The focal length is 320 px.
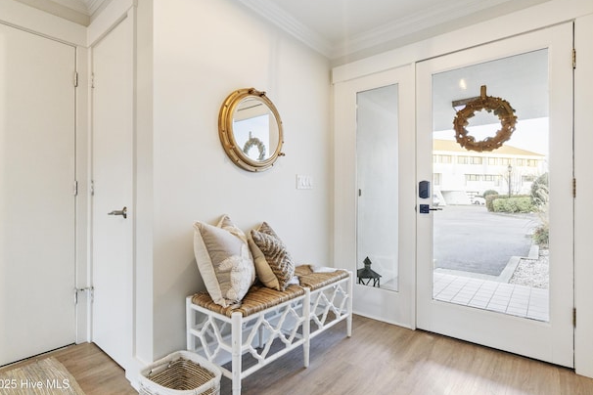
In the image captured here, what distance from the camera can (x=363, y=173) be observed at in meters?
2.82

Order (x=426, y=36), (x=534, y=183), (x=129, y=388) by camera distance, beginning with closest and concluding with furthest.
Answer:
(x=129, y=388)
(x=534, y=183)
(x=426, y=36)

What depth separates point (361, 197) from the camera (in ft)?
9.29

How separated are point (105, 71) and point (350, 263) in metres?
2.36

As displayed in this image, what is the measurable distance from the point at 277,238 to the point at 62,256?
1.47 metres

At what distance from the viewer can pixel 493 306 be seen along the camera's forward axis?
220cm

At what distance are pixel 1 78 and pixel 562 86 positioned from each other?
3359 millimetres

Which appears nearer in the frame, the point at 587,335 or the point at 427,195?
the point at 587,335

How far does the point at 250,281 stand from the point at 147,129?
994 mm

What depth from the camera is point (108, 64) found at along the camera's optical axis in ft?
6.73

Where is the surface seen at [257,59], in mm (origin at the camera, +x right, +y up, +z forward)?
(-273, 979, 2255)

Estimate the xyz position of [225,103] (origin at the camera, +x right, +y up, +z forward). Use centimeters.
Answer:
(-44, 59, 200)

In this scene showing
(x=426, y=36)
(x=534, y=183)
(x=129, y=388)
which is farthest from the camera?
(x=426, y=36)

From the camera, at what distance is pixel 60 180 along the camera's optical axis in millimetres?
2153

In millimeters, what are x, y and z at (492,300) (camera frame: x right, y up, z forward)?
(1346, -708, 2219)

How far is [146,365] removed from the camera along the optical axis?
5.55 ft

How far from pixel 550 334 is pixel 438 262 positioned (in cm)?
74

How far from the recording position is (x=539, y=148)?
205cm

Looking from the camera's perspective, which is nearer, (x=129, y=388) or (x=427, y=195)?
(x=129, y=388)

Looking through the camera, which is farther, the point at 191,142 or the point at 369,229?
the point at 369,229

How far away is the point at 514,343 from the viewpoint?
210cm

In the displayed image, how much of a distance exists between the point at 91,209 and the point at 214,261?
118cm

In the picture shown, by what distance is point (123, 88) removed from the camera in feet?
6.24
